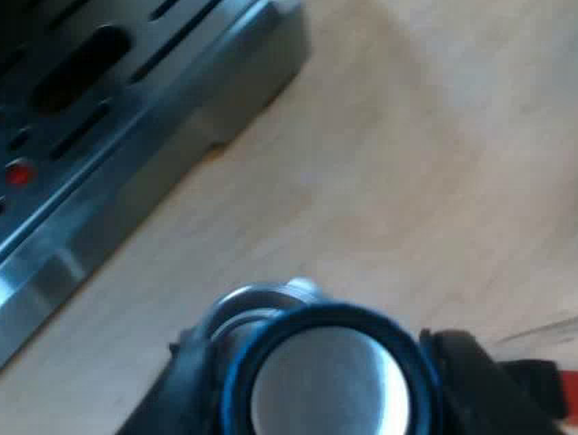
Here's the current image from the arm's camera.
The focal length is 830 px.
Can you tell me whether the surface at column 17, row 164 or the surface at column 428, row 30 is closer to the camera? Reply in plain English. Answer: The surface at column 17, row 164, by the look of it.
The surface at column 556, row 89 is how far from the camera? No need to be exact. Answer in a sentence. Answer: It's 45 centimeters away.
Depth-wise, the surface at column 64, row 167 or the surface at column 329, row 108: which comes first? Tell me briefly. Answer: The surface at column 64, row 167.
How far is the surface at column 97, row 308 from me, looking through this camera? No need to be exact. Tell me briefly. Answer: Roughly 37 centimeters from the viewpoint.
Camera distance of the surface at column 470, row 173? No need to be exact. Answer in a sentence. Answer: I'd estimate 42 centimeters.
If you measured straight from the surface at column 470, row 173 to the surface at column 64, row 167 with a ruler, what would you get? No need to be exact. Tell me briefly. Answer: About 20 centimeters.
